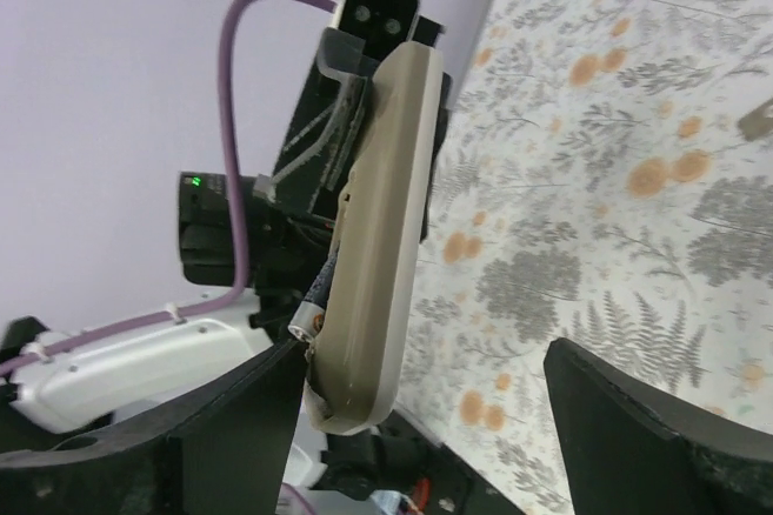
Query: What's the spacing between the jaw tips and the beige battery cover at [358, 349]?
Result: 0.026 meters.
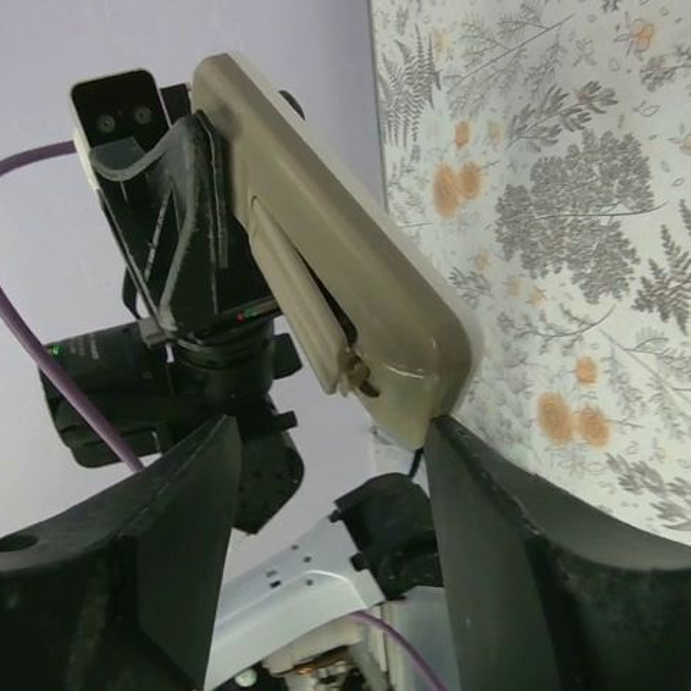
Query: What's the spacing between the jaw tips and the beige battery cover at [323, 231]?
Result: 0.048 meters.
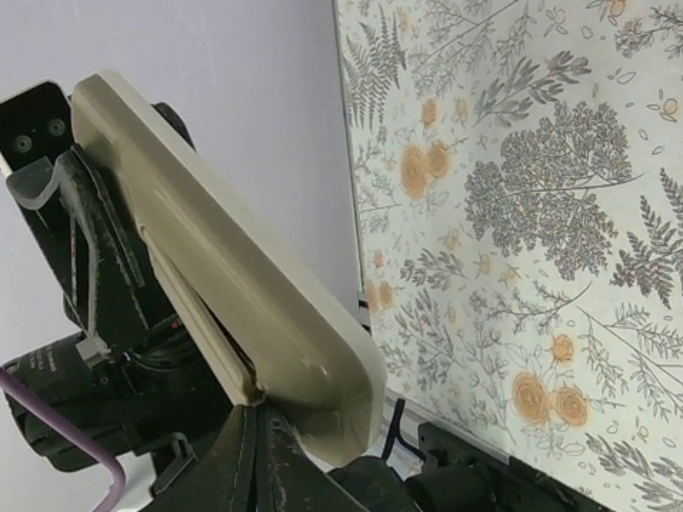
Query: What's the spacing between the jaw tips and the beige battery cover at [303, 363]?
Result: 0.024 meters.
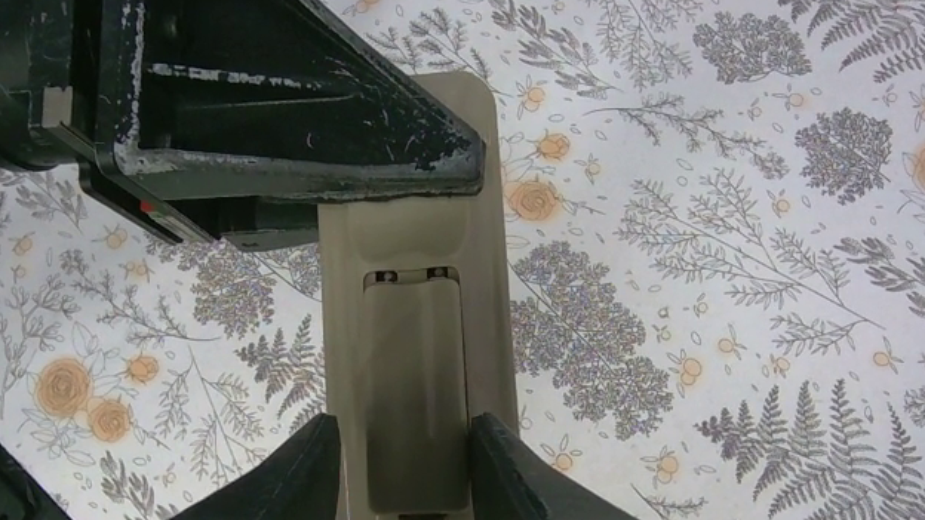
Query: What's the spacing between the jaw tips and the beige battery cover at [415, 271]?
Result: 0.039 meters.
